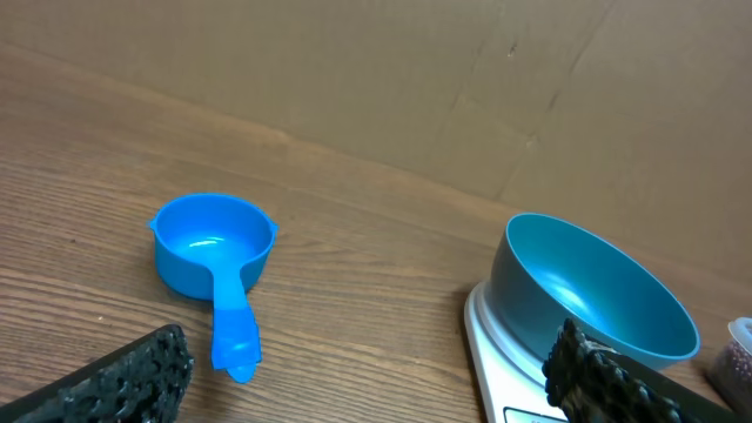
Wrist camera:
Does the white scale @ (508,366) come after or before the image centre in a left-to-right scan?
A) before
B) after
B) after

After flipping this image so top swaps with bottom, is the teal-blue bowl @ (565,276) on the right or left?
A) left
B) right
B) right

